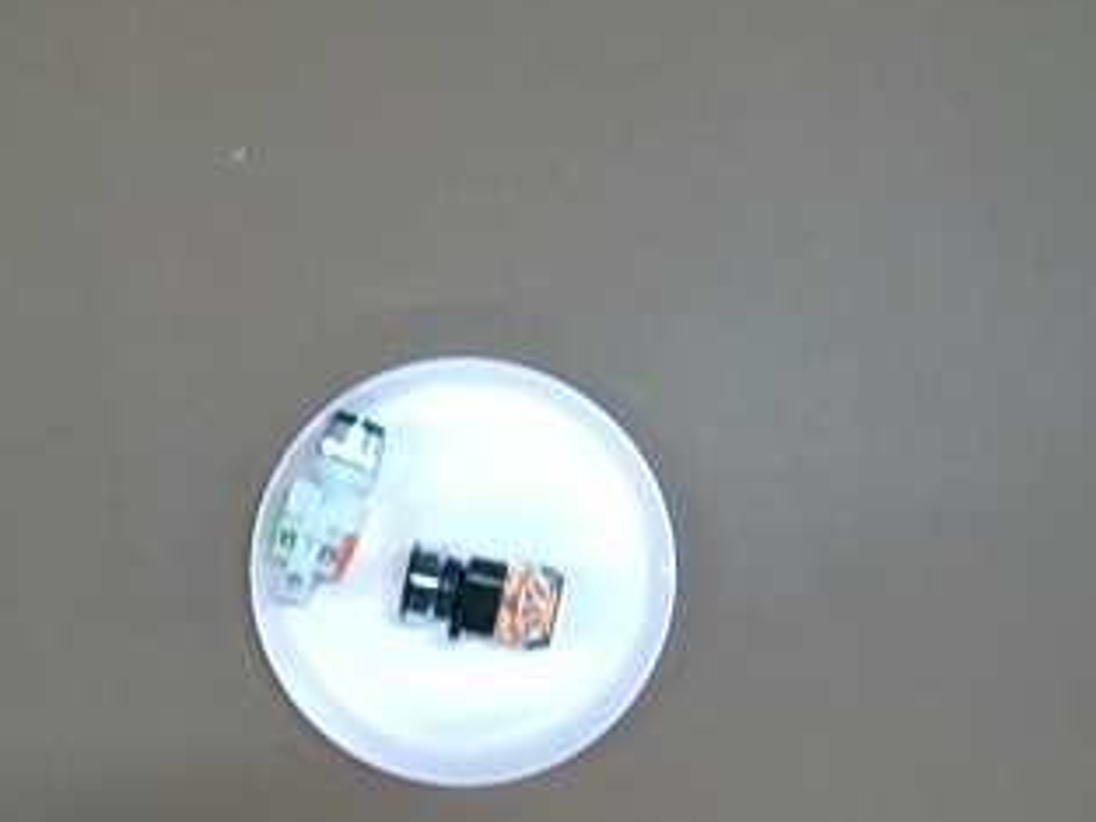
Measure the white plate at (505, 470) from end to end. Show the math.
Actual span ≈ 18.6 cm
Endpoints: (462, 358), (462, 785)
Apparent span = 785 - 358 = 427 px
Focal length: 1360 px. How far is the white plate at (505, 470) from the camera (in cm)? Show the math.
Distance from the camera = focal length × actual span / apparent span = 1360 × 18.6 / 427 = 59.2 cm
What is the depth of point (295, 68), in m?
0.601
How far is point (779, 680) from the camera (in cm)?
60.5
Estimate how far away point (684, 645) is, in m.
0.605
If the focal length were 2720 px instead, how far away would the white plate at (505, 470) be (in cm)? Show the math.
Distance from the camera = focal length × actual span / apparent span = 2720 × 18.6 / 427 = 118.5 cm
